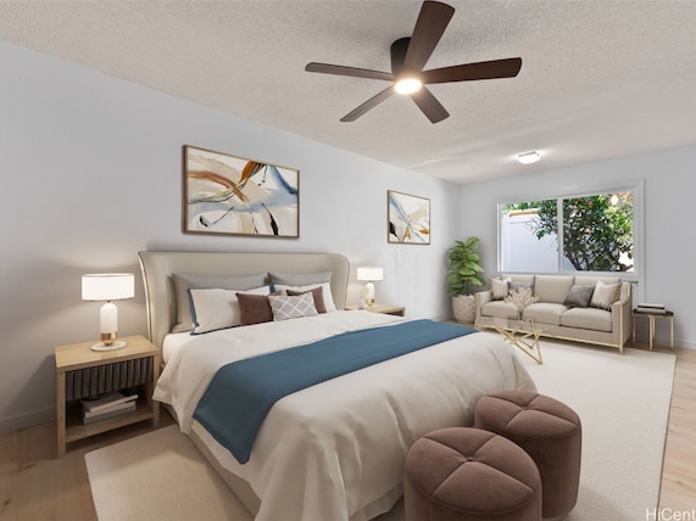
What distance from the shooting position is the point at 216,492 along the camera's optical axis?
71.7 inches

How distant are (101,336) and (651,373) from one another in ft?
16.5

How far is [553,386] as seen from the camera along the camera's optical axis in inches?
124

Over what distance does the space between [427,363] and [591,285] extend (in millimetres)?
4206

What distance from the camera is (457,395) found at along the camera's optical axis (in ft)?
6.20

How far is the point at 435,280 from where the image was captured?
616cm

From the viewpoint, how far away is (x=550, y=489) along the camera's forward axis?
153 cm

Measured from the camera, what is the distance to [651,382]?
3184 millimetres

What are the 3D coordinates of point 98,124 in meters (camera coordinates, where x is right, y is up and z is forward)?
(-2.00, 1.09, 2.78)

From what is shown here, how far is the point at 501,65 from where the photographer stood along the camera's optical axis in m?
1.99

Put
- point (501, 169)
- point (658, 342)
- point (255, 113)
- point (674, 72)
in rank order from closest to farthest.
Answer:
point (674, 72)
point (255, 113)
point (658, 342)
point (501, 169)

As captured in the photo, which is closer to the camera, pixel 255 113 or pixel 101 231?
pixel 101 231

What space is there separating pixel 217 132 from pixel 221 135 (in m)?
0.05

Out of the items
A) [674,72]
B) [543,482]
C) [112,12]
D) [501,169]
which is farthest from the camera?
[501,169]

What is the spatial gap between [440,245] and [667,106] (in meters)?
3.58

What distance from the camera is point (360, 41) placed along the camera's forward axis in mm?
2314

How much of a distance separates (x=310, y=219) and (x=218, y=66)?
1.94 metres

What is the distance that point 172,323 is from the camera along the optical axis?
2.97 metres

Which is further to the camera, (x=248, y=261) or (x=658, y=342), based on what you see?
(x=658, y=342)

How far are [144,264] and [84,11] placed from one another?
1.73 m

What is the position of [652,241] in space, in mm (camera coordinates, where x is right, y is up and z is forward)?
(4227, 263, 4604)

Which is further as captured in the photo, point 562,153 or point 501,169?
point 501,169

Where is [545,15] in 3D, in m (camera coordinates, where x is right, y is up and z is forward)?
(1.21, 1.50, 2.04)
